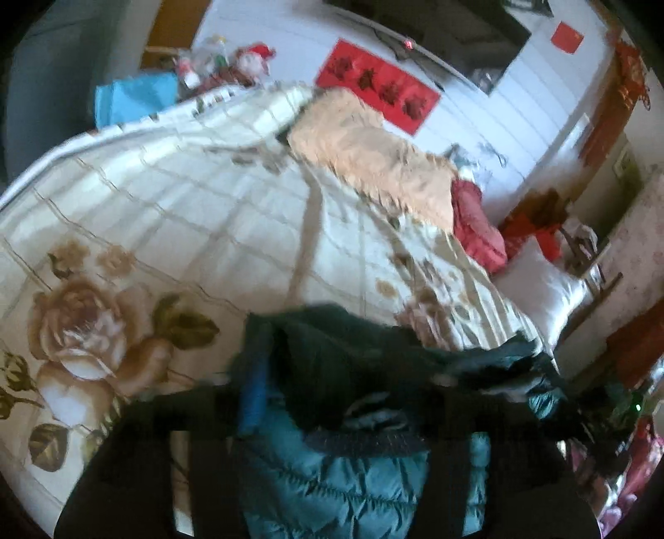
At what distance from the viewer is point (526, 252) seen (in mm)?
878

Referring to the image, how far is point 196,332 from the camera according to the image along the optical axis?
22.6cm

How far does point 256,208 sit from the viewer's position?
15.75 inches

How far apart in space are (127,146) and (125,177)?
0.072 metres

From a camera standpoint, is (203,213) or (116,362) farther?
(203,213)

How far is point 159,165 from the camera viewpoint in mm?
359

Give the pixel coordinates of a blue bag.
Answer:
(133, 100)

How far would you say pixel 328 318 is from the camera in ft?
0.830

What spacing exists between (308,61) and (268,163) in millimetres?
668

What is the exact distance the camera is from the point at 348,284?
1.243 ft

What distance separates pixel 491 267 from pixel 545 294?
26.0 cm

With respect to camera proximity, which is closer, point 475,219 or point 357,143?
point 357,143

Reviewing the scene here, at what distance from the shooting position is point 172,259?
266 millimetres

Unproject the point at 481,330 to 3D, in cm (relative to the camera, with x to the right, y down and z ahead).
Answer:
(33.3, 12.7, 47.5)

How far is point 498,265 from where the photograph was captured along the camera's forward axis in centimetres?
85.9

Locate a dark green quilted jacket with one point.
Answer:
(357, 481)

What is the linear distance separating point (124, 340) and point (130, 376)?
0.038m

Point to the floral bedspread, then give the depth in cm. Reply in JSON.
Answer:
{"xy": [187, 207], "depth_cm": 33.0}

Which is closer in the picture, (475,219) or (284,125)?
(284,125)

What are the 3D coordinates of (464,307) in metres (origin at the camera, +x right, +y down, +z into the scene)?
(0.297, 0.078, 0.500)
